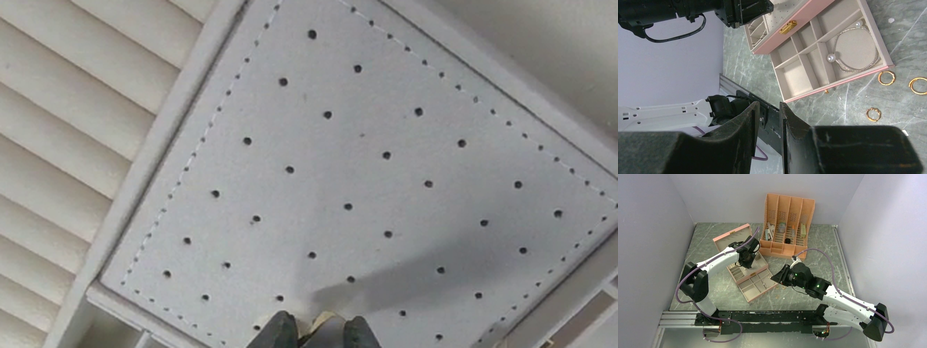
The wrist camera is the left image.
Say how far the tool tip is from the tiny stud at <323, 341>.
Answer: 9 mm in a straight line.
